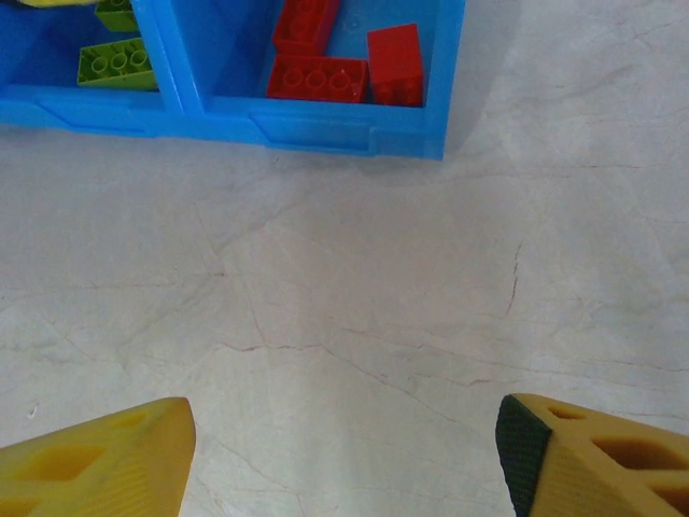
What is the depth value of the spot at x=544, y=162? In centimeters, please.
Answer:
around 26.5 centimeters
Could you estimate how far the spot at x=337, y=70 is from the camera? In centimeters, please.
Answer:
around 28.2 centimeters
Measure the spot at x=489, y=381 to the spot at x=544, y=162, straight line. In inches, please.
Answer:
around 5.5 inches
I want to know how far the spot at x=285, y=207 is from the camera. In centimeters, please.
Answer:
around 28.8 centimeters
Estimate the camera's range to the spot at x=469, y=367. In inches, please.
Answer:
around 9.6 inches
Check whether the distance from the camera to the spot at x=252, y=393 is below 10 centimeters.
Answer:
nope
